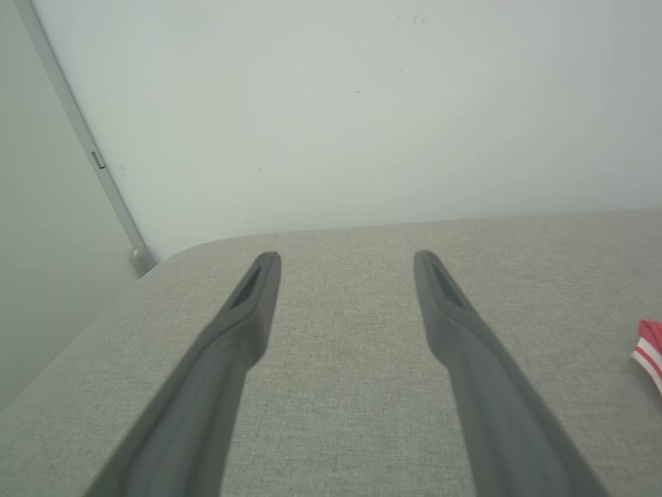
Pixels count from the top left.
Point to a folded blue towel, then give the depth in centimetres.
not in this picture
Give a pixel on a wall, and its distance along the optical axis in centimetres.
(403, 103), 56 centimetres
